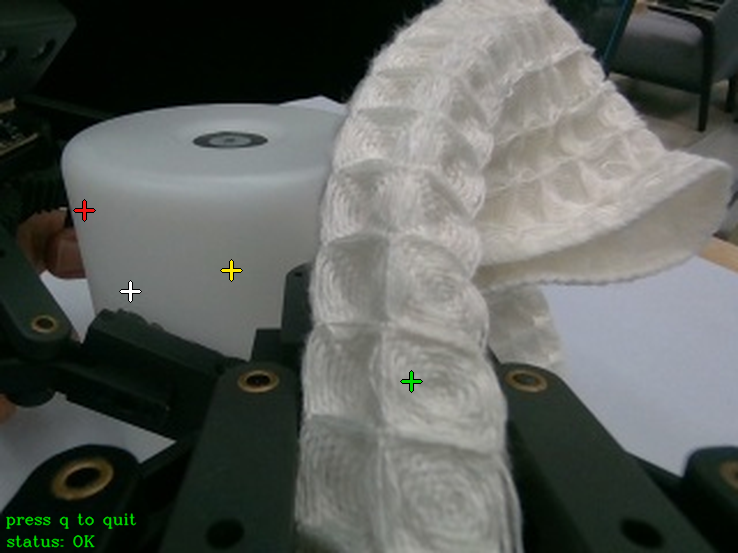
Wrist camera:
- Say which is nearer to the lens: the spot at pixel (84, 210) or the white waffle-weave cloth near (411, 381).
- The white waffle-weave cloth near (411, 381).
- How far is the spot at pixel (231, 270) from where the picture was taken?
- ~13.6cm.
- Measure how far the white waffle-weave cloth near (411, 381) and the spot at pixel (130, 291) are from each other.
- ~11.0cm.
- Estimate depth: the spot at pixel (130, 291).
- ~14.4cm.
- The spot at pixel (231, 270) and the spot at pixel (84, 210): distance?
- ~4.8cm.
